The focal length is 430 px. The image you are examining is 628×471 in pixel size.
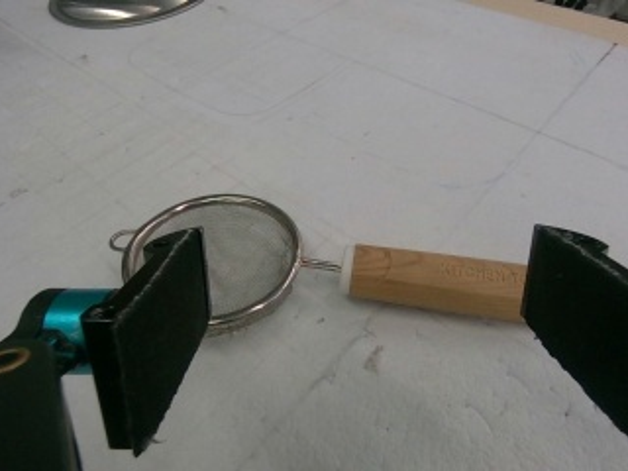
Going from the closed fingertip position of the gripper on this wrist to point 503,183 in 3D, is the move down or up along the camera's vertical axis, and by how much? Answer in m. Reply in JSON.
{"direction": "up", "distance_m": 0.031}

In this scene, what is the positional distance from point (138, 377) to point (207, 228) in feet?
0.429

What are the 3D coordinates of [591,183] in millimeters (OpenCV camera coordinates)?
(130, -24, 196)

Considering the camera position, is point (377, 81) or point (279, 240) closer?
point (279, 240)

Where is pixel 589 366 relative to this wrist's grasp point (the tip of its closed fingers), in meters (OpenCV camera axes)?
(0.037, 0.016, -0.040)

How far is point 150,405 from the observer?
0.228 ft

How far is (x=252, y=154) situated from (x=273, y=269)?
80 mm

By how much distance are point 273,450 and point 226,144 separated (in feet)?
0.524

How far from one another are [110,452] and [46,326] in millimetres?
85

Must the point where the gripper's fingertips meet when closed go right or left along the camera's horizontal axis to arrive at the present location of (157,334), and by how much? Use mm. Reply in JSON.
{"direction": "left", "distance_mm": 38}

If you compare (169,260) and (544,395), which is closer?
(169,260)

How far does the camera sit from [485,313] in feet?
0.497

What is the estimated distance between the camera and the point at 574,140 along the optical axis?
21.7cm

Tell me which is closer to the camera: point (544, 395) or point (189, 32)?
point (544, 395)

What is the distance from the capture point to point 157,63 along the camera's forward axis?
302 millimetres

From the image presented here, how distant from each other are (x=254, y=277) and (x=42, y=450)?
0.129 m

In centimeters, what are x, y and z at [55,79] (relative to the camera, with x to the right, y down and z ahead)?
(-17.9, -10.8, 29.6)

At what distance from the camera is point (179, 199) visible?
0.209 meters

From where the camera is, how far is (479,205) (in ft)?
0.629

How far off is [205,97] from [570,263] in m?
0.241

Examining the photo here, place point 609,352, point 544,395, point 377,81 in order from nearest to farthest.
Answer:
point 609,352, point 544,395, point 377,81

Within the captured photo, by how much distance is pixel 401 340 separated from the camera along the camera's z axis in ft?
0.500

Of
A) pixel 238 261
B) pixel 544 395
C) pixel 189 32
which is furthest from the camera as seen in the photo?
pixel 189 32

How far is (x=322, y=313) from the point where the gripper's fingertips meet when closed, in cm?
5.5

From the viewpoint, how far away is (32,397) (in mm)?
53

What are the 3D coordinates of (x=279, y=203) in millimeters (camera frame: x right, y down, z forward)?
(-16, -15, 202)

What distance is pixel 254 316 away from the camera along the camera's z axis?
6.27 inches
